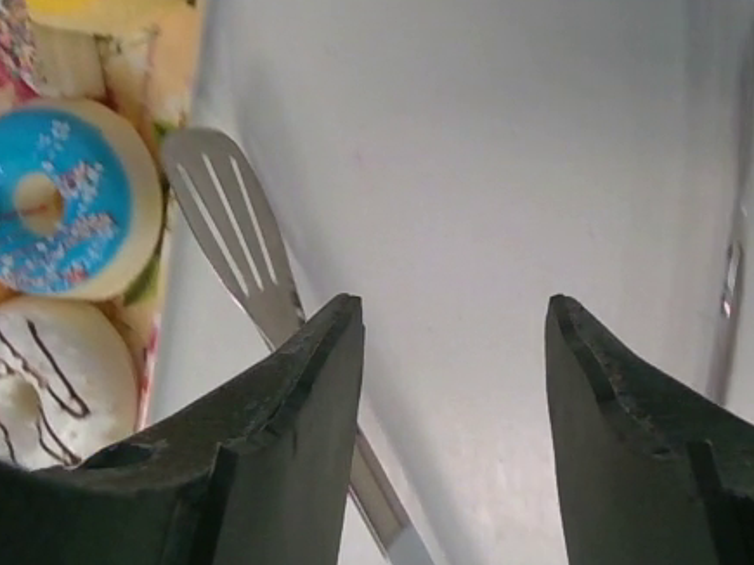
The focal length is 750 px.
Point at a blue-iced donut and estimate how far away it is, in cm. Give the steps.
Position in the image: (59, 149)
Edge pixels: (21, 290), (100, 107)
Apparent size = √((100 - 21)² + (290 - 107)²) = 199 px
Actual size ≈ 6.5 cm
Depth = focal length · actual size / apparent size = 750 · 6.5 / 199 = 24.5 cm
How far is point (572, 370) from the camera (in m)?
0.110
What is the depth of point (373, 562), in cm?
26.2
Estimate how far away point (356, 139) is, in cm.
24.2
